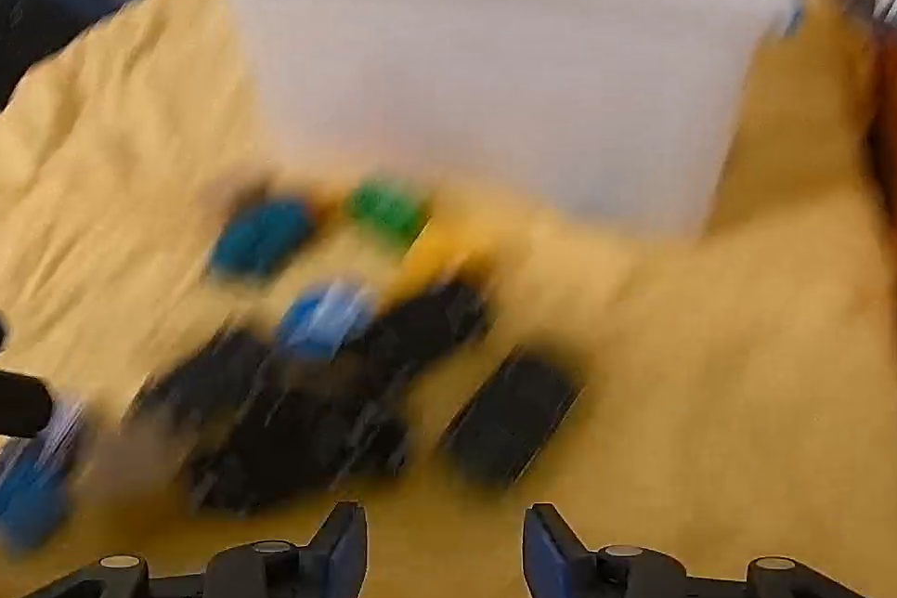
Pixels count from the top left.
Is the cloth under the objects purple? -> No, it's yellow.
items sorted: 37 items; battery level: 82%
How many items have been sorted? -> 37 items have been sorted.
Am I right that the object at pixel (510, 422) is wider than 2 inches? (yes/no) -> No
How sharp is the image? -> The objects are heavily smeared by motion blur, while the gripper fingers look fairly sharp.
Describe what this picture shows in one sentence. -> A black gripper points toward a jumble of black, blue, teal, green and yellow items on a yellow cloth, with a whitish bin behind them.
